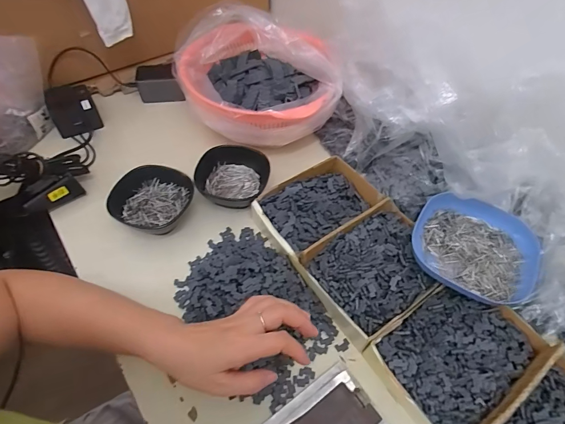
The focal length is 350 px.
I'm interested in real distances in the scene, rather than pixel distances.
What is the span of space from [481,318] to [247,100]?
45.6 centimetres

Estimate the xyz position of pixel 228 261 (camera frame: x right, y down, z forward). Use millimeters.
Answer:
(-69, 63, 448)

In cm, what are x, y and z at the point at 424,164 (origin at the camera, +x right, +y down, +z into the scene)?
(21.0, -7.0, 51.8)

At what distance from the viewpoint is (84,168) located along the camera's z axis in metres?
0.544

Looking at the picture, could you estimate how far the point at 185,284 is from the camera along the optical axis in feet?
1.494

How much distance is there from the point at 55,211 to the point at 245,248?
0.291 metres

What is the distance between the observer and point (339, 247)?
1.464 ft

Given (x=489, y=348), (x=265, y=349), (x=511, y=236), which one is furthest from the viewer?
(x=511, y=236)

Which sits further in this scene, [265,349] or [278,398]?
[278,398]

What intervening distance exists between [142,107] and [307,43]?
332mm

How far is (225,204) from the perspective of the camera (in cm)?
51.6

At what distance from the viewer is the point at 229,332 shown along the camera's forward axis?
0.320 metres

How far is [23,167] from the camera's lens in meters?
0.478

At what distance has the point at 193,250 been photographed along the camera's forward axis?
48.6 centimetres

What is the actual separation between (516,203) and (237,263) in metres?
0.380

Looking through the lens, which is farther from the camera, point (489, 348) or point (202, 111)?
point (202, 111)

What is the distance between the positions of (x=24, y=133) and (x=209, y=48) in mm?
334

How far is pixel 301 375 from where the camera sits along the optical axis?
1.309 ft

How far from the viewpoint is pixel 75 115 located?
58.8 cm

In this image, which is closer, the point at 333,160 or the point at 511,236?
the point at 511,236

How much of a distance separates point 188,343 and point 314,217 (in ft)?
0.829

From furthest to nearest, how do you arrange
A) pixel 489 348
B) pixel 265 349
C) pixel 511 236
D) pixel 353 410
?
pixel 511 236, pixel 489 348, pixel 353 410, pixel 265 349

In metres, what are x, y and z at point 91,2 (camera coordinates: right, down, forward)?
(-0.297, -0.326, 0.546)
